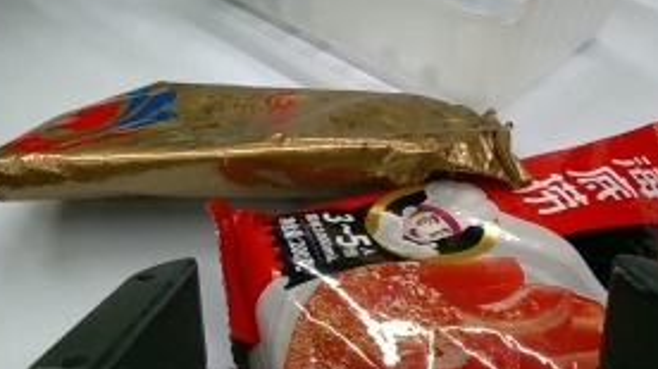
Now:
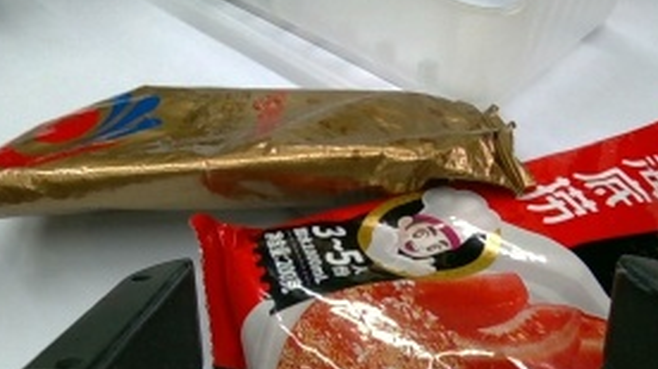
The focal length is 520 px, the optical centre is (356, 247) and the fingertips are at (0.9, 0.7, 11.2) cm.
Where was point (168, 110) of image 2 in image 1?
[184, 104]
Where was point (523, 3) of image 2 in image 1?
[520, 14]
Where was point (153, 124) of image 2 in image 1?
[170, 116]
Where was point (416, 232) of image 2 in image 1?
[419, 220]
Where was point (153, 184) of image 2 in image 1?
[172, 170]
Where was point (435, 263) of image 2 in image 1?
[437, 247]
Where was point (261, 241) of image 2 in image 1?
[274, 225]
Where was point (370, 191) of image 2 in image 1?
[376, 182]
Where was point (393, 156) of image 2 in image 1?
[399, 149]
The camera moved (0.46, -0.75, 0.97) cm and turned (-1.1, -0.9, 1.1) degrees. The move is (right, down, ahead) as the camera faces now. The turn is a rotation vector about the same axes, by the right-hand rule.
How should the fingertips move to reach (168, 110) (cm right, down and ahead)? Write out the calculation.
Same point in image 1: (184, 104)
Lens distortion: small
With the camera's turn undone = (184, 104) rotated by (1.1, 0.9, -1.1) degrees = (189, 97)
Disparity in x = 189 - 168 = 21 px
Pixels from centre = 189 - 356 = -167 px
Depth = (focal length · move right - pixels from centre · move ahead) / disparity = (520 · 0.46 - (-167) · 0.97) / 21 = (239.2 - (-161.99)) / 21 = 401.19 / 21 = 19.1 cm
Right of the camera = (x - centre x) · depth / focal length = (168 - 356) · 19.1 / 520 = -6.9 cm
Down from the camera = (y - centre y) · depth / focal length = (110 - 247) · 19.1 / 520 = -5.0 cm
From the fingertips = (right, down, depth) - fingertips = (-6.9, -5.0, 19.1) - (0.9, 0.7, 11.2) = (-7.8, -5.7, 7.9) cm
Between the fingers? no
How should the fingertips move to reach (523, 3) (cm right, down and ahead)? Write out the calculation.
Same point in image 1: (520, 14)
Lens distortion: small
With the camera's turn undone = (520, 14) rotated by (1.1, 0.9, -1.1) degrees = (526, -3)
Disparity in y = -3 - 3 = -6 px, too small to triangulate
Depth ≈ 18.6 cm
Right of the camera = (x - centre x) · depth / focal length = (523 - 356) · 18.6 / 520 = 6.0 cm
Down from the camera = (y - centre y) · depth / focal length = (3 - 247) · 18.6 / 520 = -8.7 cm
From the fingertips = (right, down, depth) - fingertips = (6.0, -8.7, 18.6) - (0.9, 0.7, 11.2) = (5.1, -9.4, 7.4) cm
Between the fingers? no
